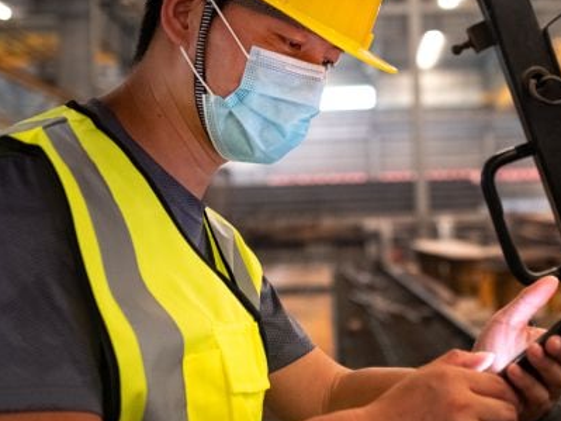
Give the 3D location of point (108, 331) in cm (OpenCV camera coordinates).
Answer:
(-20, 14, 123)

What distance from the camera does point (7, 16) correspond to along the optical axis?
13.9 m

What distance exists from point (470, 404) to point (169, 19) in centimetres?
72

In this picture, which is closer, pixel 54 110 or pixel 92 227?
pixel 92 227

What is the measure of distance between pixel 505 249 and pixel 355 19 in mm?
494

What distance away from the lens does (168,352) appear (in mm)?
1287

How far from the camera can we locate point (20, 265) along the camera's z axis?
3.93ft

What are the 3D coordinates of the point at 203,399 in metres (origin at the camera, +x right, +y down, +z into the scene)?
(-0.10, 0.24, 1.32)

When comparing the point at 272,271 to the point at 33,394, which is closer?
the point at 33,394

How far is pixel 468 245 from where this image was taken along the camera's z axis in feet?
38.7

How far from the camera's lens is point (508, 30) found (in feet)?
5.96

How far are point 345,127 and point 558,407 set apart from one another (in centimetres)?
2752

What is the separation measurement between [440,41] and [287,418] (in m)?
18.8

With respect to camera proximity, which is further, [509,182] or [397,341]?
[509,182]

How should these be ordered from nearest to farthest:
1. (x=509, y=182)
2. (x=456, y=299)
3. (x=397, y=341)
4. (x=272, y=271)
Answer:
(x=397, y=341) < (x=456, y=299) < (x=272, y=271) < (x=509, y=182)

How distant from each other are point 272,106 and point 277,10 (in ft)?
0.48

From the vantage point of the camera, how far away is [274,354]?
6.09 feet

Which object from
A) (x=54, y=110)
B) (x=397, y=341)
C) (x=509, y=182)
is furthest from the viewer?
(x=509, y=182)

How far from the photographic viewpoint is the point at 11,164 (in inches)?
50.8

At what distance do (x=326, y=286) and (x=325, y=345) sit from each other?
5415 mm

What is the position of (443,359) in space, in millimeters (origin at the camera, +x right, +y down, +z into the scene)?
(205, 186, 1288)

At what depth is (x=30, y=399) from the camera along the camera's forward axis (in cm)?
114

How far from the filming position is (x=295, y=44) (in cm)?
153
